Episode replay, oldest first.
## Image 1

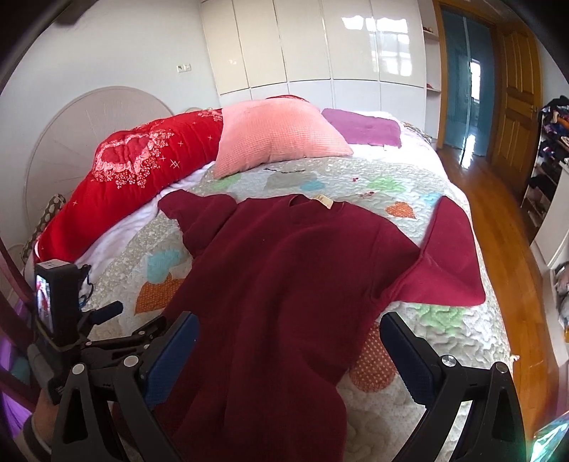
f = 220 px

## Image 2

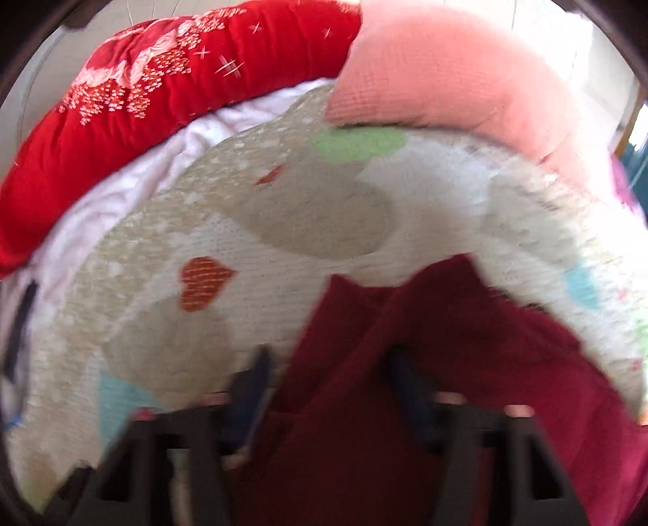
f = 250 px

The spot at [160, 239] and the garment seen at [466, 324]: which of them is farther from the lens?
spot at [160, 239]

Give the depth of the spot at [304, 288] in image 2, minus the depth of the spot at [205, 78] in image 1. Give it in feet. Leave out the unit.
-5

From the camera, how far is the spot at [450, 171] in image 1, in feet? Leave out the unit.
4

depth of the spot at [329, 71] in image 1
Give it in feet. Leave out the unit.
4

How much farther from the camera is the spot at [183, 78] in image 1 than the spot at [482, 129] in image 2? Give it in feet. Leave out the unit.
4

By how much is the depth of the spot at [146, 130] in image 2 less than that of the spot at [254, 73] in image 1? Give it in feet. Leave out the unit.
4

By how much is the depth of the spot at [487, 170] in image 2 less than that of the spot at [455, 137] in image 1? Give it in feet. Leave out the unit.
5

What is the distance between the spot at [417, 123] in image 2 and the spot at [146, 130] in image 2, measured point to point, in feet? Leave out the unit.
1

